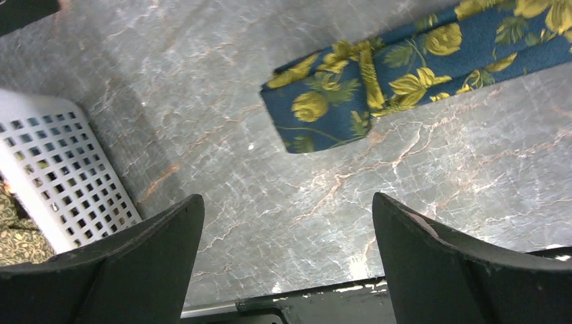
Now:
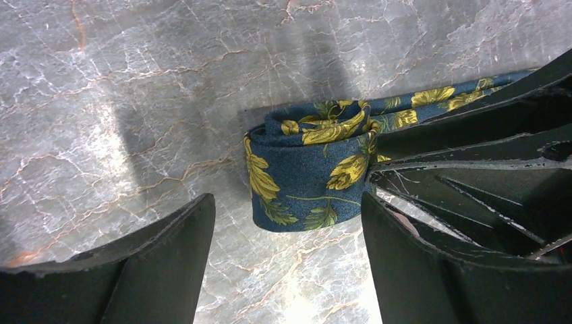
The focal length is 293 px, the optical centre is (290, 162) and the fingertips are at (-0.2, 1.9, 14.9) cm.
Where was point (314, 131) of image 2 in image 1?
[275, 78]
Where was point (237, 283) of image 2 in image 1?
[289, 196]
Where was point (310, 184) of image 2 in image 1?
[286, 117]
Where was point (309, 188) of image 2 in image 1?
[287, 120]
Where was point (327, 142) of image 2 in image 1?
[285, 85]
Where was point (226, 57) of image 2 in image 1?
[248, 27]
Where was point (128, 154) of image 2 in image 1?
[205, 107]
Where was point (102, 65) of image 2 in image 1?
[183, 54]
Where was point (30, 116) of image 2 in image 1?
[160, 91]
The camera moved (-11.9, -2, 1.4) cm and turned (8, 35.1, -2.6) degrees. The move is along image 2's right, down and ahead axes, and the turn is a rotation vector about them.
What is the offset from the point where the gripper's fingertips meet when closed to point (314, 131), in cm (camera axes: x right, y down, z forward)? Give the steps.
Same point in image 1: (275, 78)
Lens distortion: small
Without the rotation = (275, 78) rotated by (-8, -35.1, 2.6) degrees = (70, 101)
Shift in x = 70 − 314 = -244 px
Pixels from centre = 70 − 290 = -220 px
Depth = (focal length × move right − pixels from centre × move ahead) / shift = (293 × (-11.9) − (-220) × 1.4) / (-244) = (-3486.7 − (-308)) / (-244) = -3178.7 / (-244) = 13.0 cm
Right of the camera = (x − centre x) × depth / focal length = (314 − 290) × 13.0 / 293 = 1.1 cm
Down from the camera = (y − centre y) × depth / focal length = (131 − 162) × 13.0 / 293 = -1.4 cm
Offset = (right, down, depth) − fingertips = (1.1, -1.4, 13.0) − (-0.2, 1.9, 14.9) = (1.3, -3.3, -1.9) cm
Is that point where the fingertips would close? no
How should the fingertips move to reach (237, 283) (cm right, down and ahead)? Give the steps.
Same point in image 1: (289, 196)
Lens distortion: small
Without the rotation = (289, 196) rotated by (-8, -35.1, 2.6) degrees = (75, 248)
Shift in x = 75 − 237 = -162 px
Pixels from centre = 75 − 290 = -215 px
Depth = (focal length × move right − pixels from centre × move ahead) / shift = (293 × (-11.9) − (-215) × 1.4) / (-162) = (-3486.7 − (-301)) / (-162) = -3185.7 / (-162) = 19.7 cm
Right of the camera = (x − centre x) × depth / focal length = (237 − 290) × 19.7 / 293 = -3.6 cm
Down from the camera = (y − centre y) × depth / focal length = (283 − 162) × 19.7 / 293 = 8.1 cm
Offset = (right, down, depth) − fingertips = (-3.6, 8.1, 19.7) − (-0.2, 1.9, 14.9) = (-3.4, 6.2, 4.8) cm
Is that point where the fingertips would close? no
